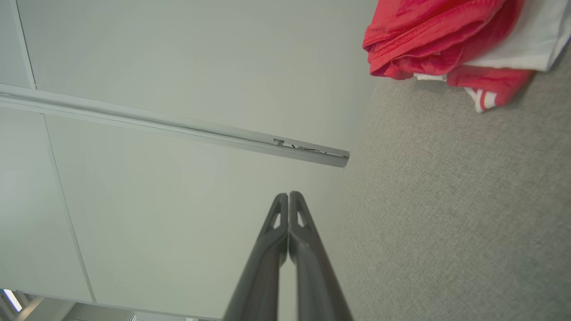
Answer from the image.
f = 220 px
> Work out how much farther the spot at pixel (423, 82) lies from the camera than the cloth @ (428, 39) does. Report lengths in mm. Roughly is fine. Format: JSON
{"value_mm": 89}
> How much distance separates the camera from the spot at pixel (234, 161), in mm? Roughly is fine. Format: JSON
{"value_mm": 777}
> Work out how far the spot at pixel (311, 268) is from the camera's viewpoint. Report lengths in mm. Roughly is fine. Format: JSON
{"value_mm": 67}
